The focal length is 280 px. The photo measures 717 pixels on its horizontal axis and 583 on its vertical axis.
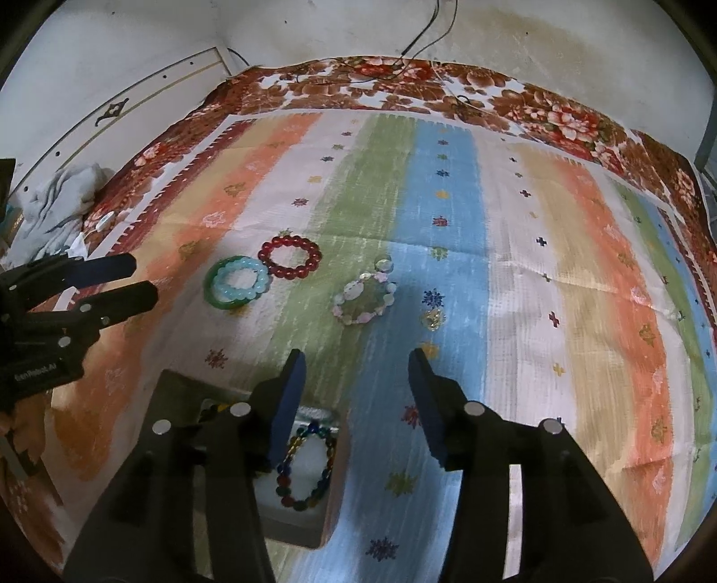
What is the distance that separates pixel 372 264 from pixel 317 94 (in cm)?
65.9

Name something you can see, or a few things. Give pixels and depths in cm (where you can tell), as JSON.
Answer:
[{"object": "small blurred trinket", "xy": [433, 317], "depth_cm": 25.9}, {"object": "bead bracelet", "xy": [305, 466]}]

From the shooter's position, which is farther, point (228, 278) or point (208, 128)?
point (208, 128)

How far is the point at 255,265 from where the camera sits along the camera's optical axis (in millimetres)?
303

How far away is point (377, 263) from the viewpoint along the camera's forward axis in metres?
0.30

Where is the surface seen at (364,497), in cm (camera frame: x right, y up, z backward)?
(0.4, -15.7, -16.5)

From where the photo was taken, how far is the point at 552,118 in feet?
1.74

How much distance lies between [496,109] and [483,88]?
0.383 ft

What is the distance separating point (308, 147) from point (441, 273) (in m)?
0.36

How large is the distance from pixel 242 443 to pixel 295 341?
0.616 feet

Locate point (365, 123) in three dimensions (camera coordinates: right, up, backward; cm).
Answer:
(1.4, 35.4, -51.1)

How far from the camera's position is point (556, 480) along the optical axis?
43 millimetres

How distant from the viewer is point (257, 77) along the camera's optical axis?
75.0cm

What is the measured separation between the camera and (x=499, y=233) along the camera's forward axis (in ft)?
1.03

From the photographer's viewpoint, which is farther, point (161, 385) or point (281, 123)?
point (281, 123)

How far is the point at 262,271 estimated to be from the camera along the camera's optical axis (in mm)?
299

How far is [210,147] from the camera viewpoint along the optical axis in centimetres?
52.7

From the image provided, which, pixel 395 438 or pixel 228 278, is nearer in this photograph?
pixel 395 438
